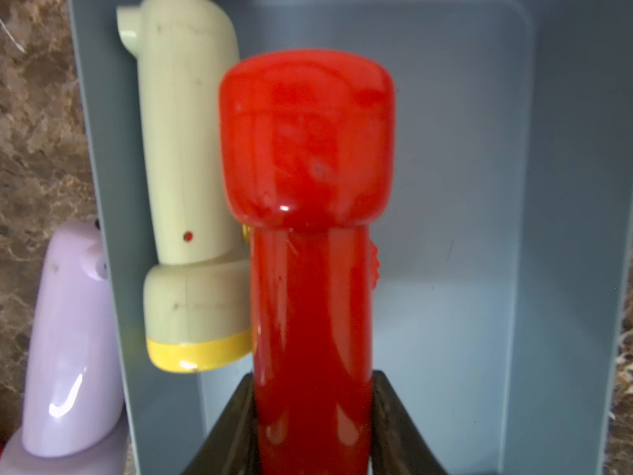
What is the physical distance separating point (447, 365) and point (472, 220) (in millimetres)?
73

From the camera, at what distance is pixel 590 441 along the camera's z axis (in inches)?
4.12

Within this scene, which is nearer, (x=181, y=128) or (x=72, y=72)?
(x=181, y=128)

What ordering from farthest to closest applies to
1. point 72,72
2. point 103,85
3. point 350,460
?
point 72,72 > point 103,85 > point 350,460

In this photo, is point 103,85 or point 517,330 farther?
point 517,330

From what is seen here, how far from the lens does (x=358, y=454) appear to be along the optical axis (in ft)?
0.223

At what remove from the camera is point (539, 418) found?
0.124 meters

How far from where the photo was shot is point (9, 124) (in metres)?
0.122

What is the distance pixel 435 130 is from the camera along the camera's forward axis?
0.413 feet

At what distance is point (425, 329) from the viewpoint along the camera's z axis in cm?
14.1

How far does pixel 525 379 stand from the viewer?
0.132 m

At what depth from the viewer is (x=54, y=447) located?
10.5 cm

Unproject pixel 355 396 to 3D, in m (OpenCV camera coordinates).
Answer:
(0.010, 0.037, 0.068)

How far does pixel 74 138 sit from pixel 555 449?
0.254 m

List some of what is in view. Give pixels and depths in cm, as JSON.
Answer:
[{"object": "red flashlight", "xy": [305, 184], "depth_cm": 5.9}, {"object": "pale green flashlight", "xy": [190, 164], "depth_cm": 9.1}]

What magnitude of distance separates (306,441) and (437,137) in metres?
0.124

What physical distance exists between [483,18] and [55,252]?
198 millimetres

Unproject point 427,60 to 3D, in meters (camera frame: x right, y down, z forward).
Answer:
(0.050, -0.075, 0.121)
